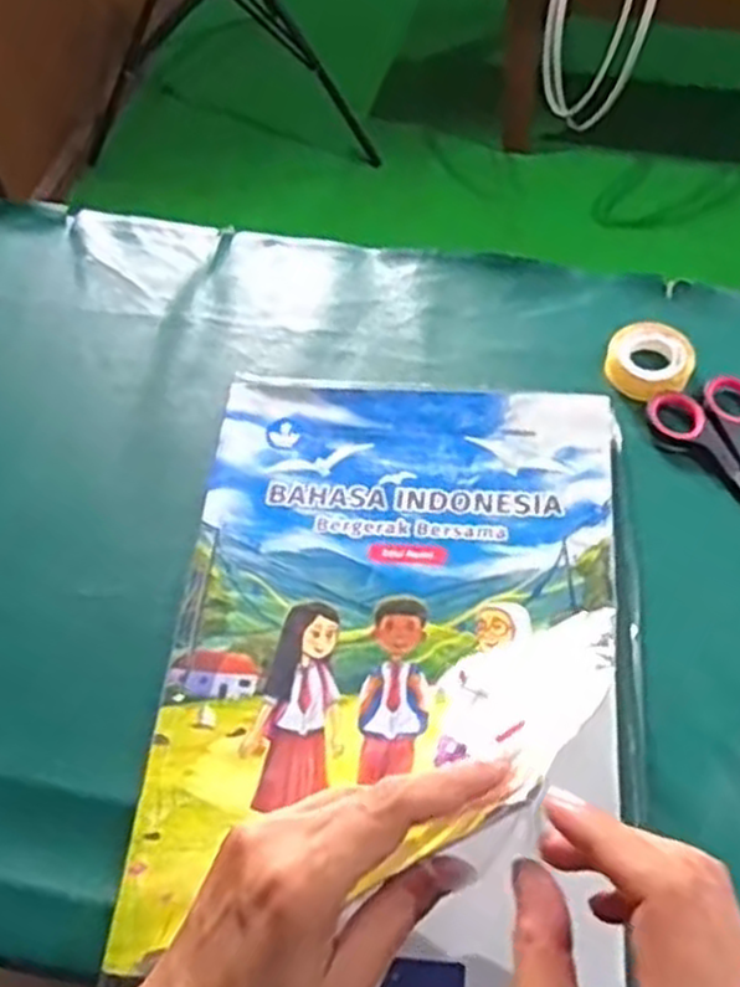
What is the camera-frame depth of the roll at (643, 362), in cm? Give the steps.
Edge pixels: (603, 363), (696, 363)
Real size across the view: about 5.2 cm
Size in pixels = 696 - 603 = 93 px
Focal length: about 940 px
Distance from the camera = focal length * real size / size in pixels = 940 * 5.2 / 93 = 52.6 cm
